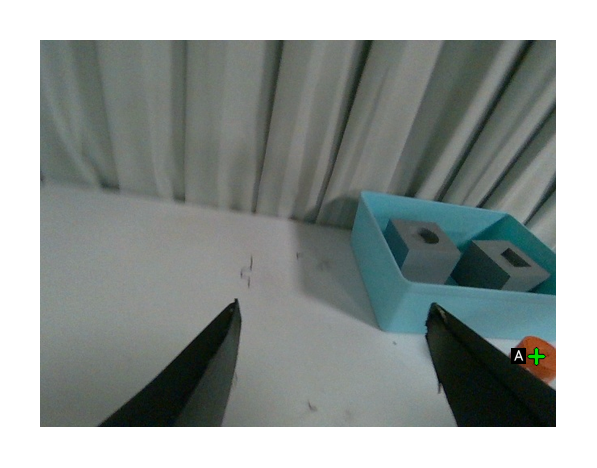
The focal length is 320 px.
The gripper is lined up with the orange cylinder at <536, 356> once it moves 26.2 cm to the right and 22.9 cm down.
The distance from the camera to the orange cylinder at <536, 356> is 36.2 cm.
